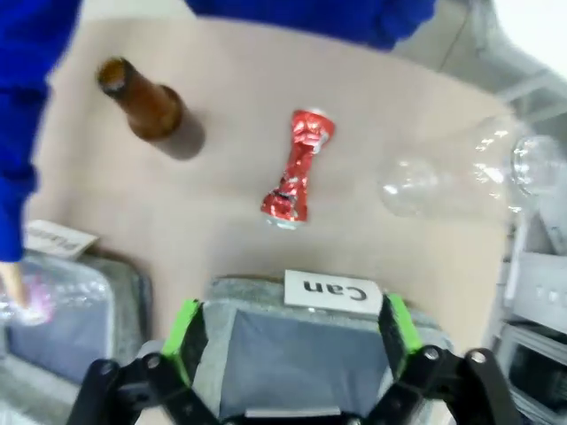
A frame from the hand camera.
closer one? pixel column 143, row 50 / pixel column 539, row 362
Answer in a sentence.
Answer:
Of the two, pixel column 143, row 50 and pixel column 539, row 362, the one nearest the camera is pixel column 143, row 50.
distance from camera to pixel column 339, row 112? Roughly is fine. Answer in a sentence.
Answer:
In this image, the depth of pixel column 339, row 112 is roughly 376 millimetres.
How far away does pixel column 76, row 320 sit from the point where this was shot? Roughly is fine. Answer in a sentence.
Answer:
Seen from the camera, pixel column 76, row 320 lies at a depth of 351 millimetres.
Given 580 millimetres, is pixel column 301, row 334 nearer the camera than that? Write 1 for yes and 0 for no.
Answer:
1
